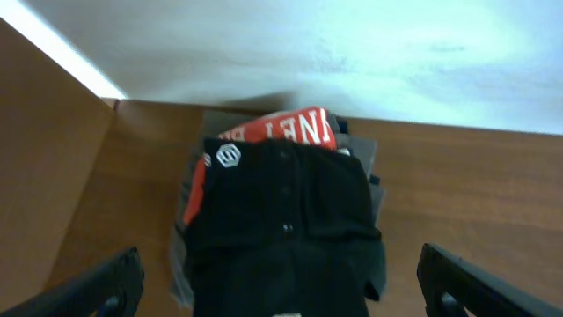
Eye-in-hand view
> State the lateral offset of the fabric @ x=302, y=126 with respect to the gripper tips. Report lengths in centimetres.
2.4 cm right
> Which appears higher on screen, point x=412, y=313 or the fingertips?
the fingertips
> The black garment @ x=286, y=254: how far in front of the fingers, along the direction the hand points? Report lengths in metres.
0.130 m
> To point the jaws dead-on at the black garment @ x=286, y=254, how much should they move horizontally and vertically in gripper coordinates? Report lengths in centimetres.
0.4 cm right, 12.5 cm down
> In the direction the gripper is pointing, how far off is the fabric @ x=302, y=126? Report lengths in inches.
10.4 in
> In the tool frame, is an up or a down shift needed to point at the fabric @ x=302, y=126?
down
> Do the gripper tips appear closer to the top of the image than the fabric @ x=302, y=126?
no
